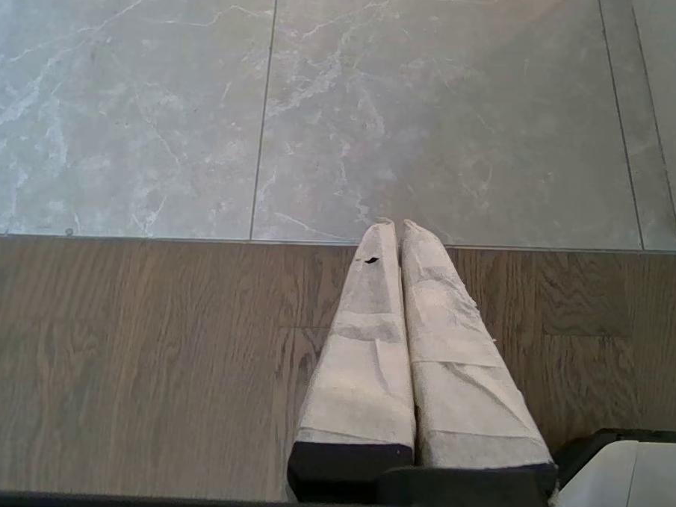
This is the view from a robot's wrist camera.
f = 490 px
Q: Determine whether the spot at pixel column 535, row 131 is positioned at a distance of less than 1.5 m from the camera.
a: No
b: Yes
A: b: Yes
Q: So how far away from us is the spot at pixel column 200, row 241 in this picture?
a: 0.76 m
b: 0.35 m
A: a: 0.76 m
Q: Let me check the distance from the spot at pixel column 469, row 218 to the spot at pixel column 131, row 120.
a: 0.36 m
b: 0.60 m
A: b: 0.60 m
